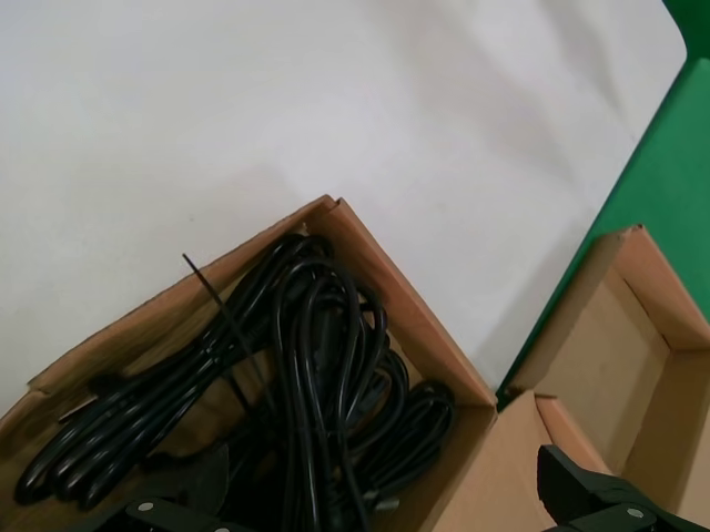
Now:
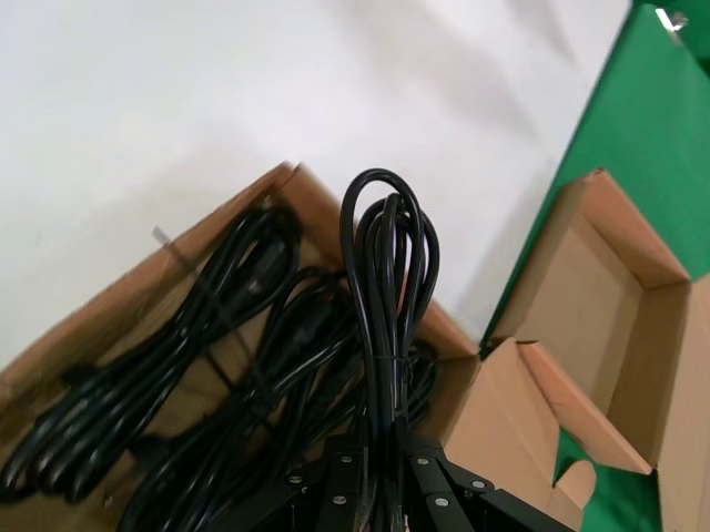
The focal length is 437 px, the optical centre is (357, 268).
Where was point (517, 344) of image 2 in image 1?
[536, 397]
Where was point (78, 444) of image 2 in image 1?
[99, 454]
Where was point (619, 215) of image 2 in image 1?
[654, 273]
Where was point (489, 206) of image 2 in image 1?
[522, 251]
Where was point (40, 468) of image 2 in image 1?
[59, 472]
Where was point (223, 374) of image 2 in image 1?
[241, 396]
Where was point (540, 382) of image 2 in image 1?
[555, 438]
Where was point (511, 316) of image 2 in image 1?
[533, 367]
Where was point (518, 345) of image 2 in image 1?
[537, 398]
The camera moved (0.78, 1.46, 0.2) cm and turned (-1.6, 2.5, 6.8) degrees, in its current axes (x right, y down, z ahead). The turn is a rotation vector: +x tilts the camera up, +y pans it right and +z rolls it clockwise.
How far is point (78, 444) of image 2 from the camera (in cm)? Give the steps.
Same point in image 1: (99, 454)
Lens distortion: small
Without the rotation = (99, 454) rotated by (1.6, -2.5, -6.8) degrees = (100, 475)
Disparity in y = 475 − 444 = 31 px
Pixels from centre = 475 − 268 = 207 px
Depth = (focal length × move down − pixels from centre × move ahead) ÷ disparity = (437 × 1.46 − 207 × 0.2) ÷ 31 = (638.02 − 41.4) ÷ 31 = 596.62 ÷ 31 = 19.2 cm
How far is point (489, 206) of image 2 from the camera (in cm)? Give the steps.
Same point in image 1: (522, 251)
Lens distortion: small
Without the rotation = (522, 251) rotated by (1.6, -2.5, -6.8) degrees = (497, 221)
Disparity in y = 221 − 206 = 15 px
Pixels from centre = 221 − 268 = -47 px
Depth = (focal length × move down − pixels from centre × move ahead) ÷ disparity = (437 × 1.46 − (-47) × 0.2) ÷ 15 = (638.02 − (-9.4)) ÷ 15 = 647.42 ÷ 15 = 43.2 cm
